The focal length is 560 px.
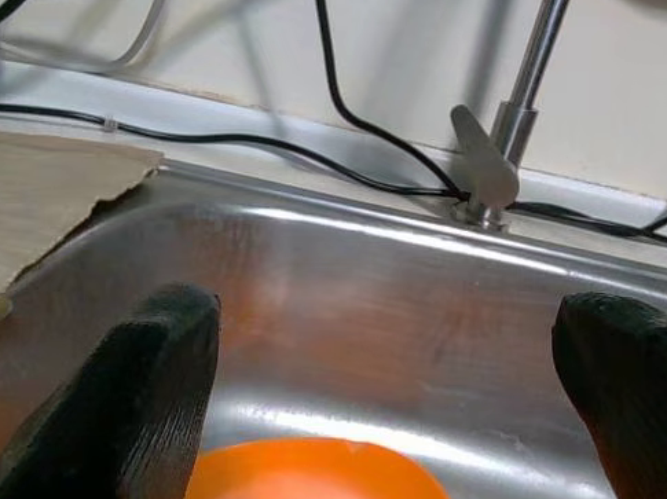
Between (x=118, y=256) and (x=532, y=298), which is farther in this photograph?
(x=532, y=298)

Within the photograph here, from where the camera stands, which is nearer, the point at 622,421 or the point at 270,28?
the point at 622,421

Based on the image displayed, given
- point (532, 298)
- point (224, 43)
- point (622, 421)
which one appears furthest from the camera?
point (224, 43)

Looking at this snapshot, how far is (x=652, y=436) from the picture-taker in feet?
0.23

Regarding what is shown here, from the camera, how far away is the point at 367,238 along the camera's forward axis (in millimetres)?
378

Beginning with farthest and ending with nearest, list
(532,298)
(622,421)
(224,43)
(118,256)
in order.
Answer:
(224,43)
(532,298)
(118,256)
(622,421)

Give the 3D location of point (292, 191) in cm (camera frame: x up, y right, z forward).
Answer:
(4.1, -2.9, 38.9)

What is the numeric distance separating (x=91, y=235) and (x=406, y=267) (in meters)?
0.20

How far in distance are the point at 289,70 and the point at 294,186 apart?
105 mm

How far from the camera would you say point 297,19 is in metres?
0.43

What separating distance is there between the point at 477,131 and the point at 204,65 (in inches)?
9.10

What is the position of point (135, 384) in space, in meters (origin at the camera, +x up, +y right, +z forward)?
(-0.016, -0.024, 0.066)

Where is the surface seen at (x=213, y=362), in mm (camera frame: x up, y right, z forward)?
(-20, -21, 97)

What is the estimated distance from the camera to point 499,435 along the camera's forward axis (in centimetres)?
42.0

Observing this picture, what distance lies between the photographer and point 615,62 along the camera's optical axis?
16.74 inches

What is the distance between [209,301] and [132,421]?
35 millimetres

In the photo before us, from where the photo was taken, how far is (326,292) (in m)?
0.39

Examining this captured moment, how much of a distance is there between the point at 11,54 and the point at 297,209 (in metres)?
0.28

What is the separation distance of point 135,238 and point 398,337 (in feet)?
0.64

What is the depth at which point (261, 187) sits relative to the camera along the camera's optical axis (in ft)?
1.26

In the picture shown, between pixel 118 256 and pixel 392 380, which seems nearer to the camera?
pixel 118 256

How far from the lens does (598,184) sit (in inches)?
18.39

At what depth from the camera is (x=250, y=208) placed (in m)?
0.36
